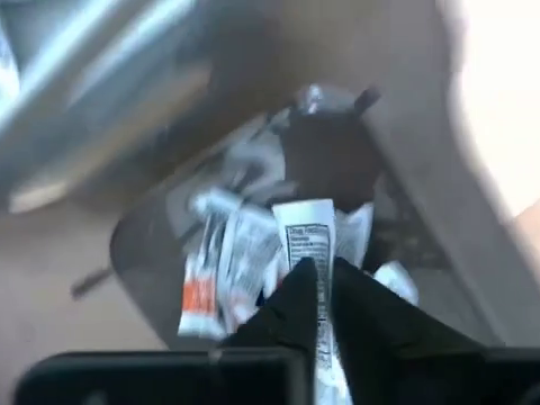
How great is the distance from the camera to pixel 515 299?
13.6cm

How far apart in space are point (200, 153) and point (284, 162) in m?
0.032

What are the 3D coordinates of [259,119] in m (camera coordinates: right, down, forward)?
(-0.004, -0.031, 0.137)

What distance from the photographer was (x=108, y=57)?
0.460 feet

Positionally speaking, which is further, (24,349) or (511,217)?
(24,349)

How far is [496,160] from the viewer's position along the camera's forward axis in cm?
12.9

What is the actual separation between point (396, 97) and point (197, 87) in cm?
7.4

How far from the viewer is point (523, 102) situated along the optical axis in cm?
12.5

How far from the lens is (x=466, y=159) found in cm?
13.0

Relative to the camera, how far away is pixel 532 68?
123 mm

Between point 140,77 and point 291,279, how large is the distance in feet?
0.329

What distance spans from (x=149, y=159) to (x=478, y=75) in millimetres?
126

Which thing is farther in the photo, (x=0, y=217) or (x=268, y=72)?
(x=0, y=217)

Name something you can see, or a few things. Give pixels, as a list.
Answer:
- packet (309,230)

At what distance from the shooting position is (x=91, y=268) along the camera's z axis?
156mm

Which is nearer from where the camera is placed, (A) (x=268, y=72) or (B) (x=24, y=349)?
(A) (x=268, y=72)

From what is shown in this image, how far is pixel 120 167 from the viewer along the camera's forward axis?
0.484 feet

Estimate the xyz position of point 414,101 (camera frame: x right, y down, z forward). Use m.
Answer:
(0.052, -0.036, 0.130)
